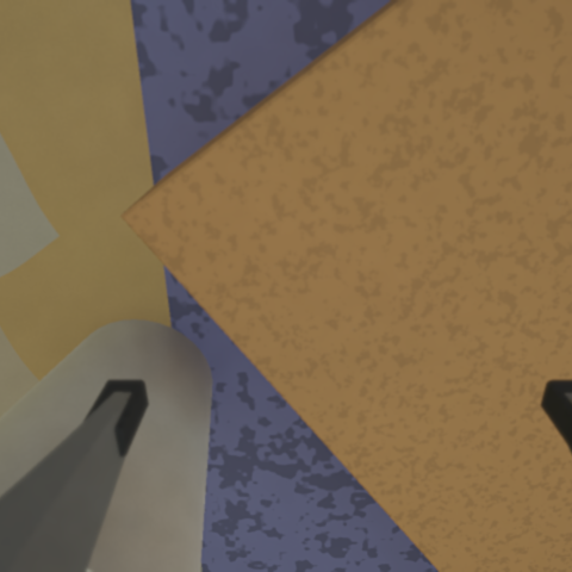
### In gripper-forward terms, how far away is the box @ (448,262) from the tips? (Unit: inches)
0.9 in.

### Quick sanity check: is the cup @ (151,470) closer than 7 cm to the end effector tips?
Yep.

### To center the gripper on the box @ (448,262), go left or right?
Right.

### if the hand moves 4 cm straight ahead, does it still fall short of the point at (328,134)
Nope.

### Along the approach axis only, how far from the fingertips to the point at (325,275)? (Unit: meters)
0.024 m.

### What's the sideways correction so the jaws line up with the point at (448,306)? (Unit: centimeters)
Right 2.9 cm.

